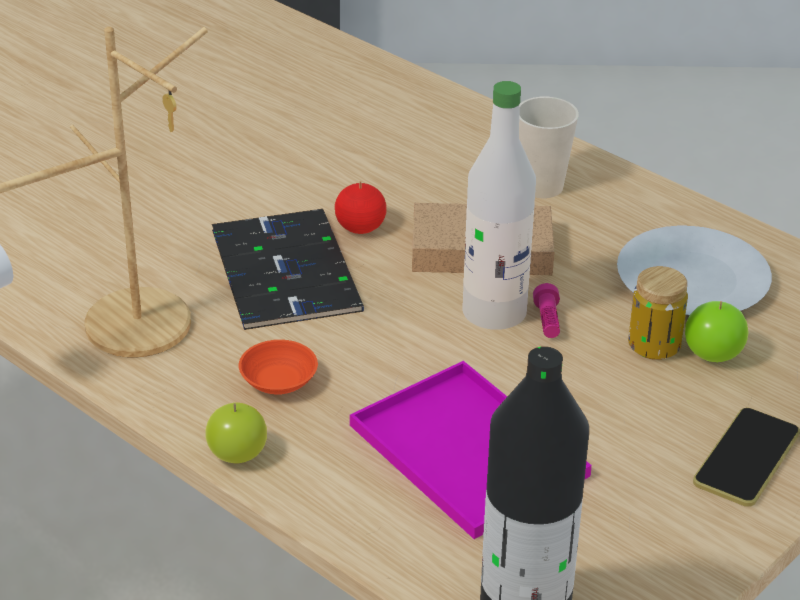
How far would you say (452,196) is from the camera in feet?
7.37

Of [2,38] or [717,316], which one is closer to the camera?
[717,316]

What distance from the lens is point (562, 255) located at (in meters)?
2.15

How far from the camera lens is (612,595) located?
1.69m

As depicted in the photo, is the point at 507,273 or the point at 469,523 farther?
the point at 507,273

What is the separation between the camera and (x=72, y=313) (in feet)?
6.69

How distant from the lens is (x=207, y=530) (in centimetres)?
307.0

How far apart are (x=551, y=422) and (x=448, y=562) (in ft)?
0.94

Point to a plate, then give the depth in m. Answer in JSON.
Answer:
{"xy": [702, 263], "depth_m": 2.129}

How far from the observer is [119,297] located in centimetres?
204.3

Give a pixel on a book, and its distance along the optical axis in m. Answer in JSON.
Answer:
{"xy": [286, 269], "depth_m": 2.099}

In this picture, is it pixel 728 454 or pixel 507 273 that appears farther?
pixel 507 273

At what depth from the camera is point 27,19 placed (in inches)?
102.93

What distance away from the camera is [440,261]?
6.901ft

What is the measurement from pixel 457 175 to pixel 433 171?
0.03 meters

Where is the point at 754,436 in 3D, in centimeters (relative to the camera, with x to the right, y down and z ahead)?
(38.1, 14.7, 187.0)

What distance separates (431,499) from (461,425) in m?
0.12

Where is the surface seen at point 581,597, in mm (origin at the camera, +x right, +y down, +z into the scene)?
(176, 289, 1691)

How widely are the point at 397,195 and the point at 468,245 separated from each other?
0.941ft
